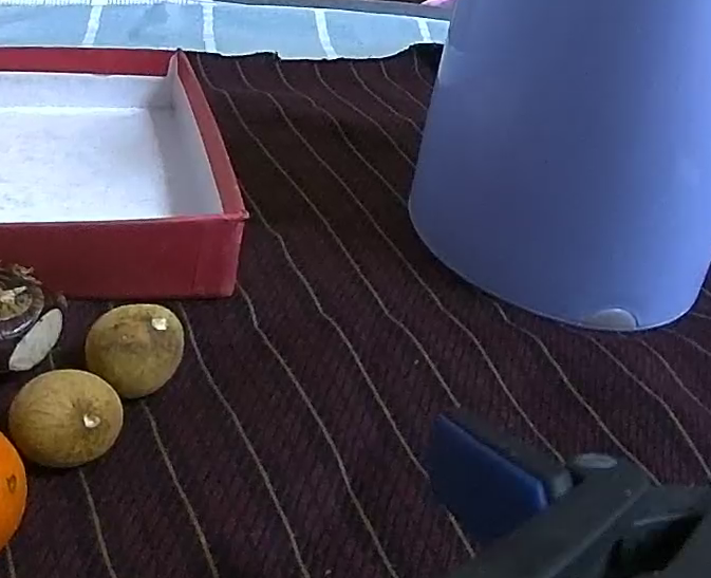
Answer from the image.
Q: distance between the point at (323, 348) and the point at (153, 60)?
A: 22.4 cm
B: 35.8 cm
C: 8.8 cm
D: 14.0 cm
A
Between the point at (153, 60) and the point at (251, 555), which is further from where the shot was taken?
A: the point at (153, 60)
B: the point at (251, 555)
A
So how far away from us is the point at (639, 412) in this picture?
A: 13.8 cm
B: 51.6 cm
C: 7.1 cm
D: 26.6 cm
D
